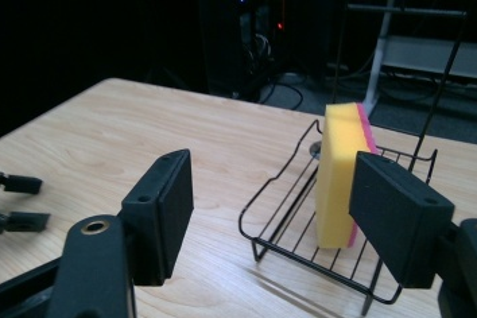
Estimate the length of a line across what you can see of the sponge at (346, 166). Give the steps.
Physical size ≈ 12.7 cm
Opposite edges: (336, 248), (355, 103)
Apparent size = √((355 − 336)² + (248 − 103)²) = 146 px
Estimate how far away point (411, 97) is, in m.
1.70
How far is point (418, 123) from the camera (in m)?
1.51
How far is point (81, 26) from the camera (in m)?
1.10
